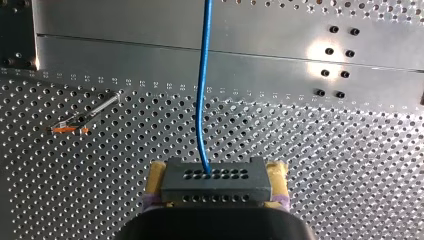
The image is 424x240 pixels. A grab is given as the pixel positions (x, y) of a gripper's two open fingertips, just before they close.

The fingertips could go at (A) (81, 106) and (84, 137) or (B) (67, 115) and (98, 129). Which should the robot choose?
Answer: A

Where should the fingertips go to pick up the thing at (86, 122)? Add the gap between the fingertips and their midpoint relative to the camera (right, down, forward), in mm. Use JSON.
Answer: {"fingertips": [[55, 111], [98, 133]], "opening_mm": 49, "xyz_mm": [-145, -6, 323]}

